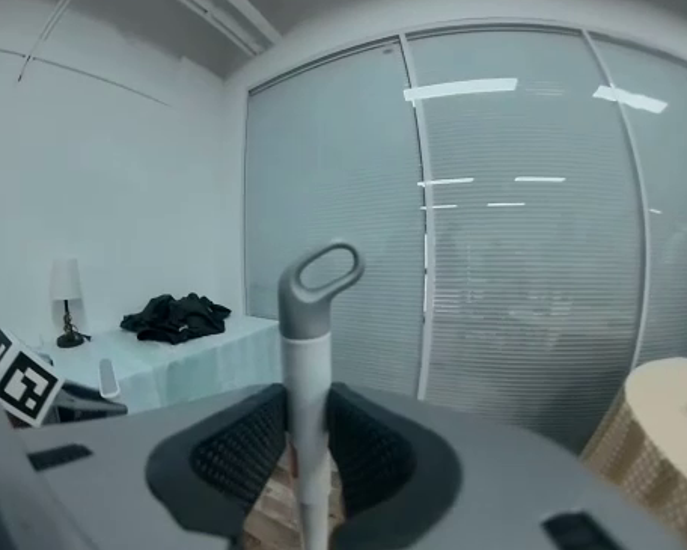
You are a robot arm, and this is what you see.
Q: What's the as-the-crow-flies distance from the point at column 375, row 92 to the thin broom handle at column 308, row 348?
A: About 1.36 m apart.
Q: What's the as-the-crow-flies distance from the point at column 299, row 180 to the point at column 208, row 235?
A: About 0.73 m apart.
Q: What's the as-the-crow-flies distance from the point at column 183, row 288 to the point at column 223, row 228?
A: About 0.48 m apart.
